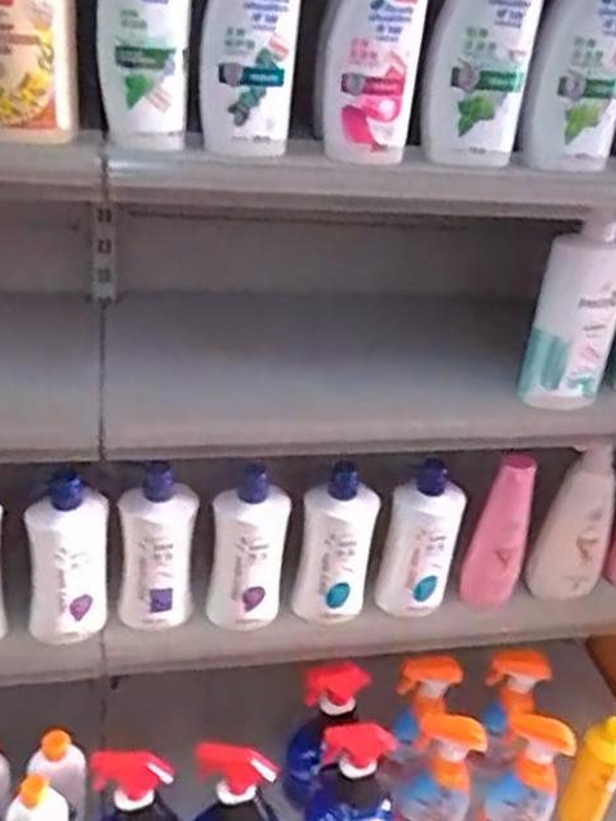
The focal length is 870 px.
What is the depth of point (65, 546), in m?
0.975
